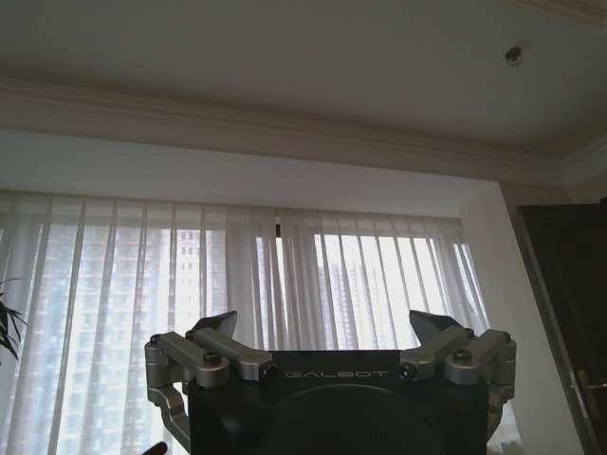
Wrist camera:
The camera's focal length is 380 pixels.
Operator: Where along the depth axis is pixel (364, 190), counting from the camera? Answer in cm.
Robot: about 253.0 cm
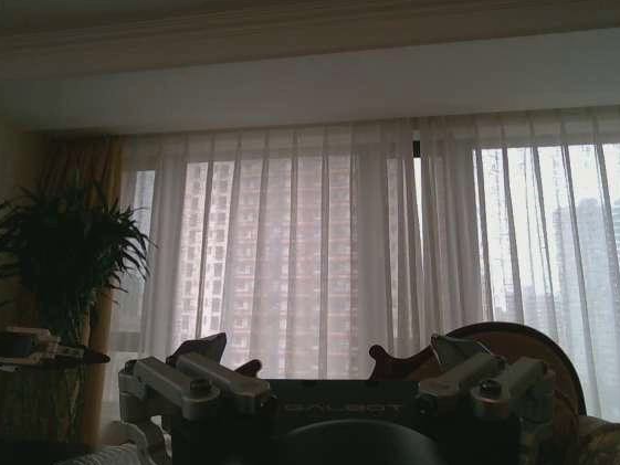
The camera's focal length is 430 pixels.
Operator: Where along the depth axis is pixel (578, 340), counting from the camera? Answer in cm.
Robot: about 225.1 cm
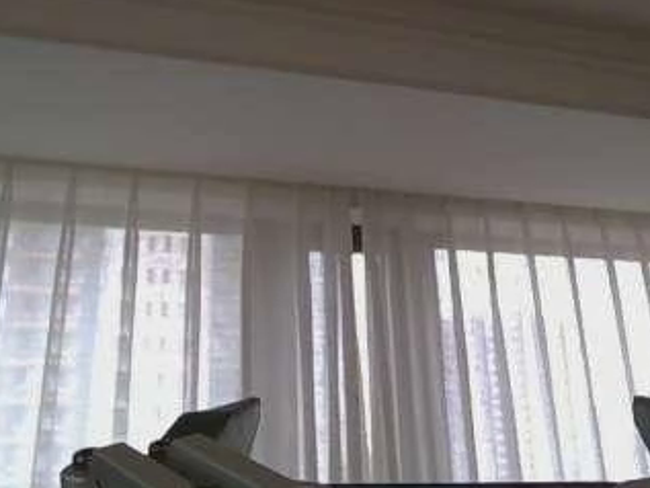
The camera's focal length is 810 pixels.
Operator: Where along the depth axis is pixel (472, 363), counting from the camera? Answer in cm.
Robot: about 280.6 cm
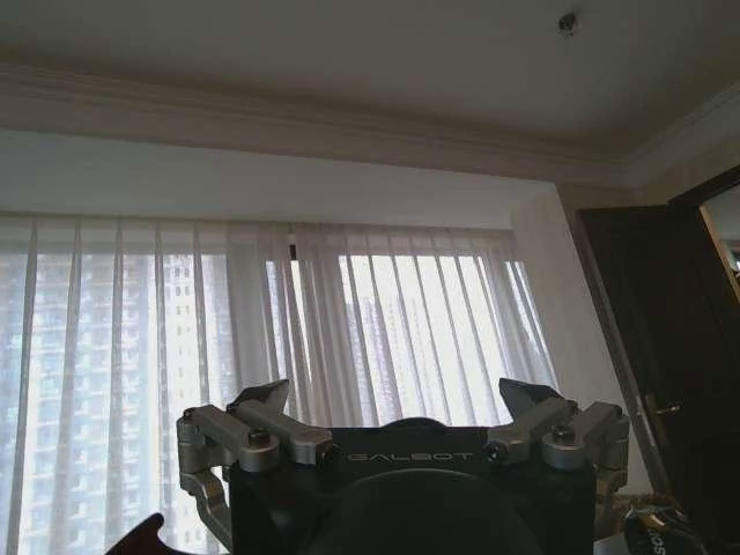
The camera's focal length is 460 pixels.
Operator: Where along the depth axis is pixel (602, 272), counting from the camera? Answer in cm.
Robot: about 232.4 cm
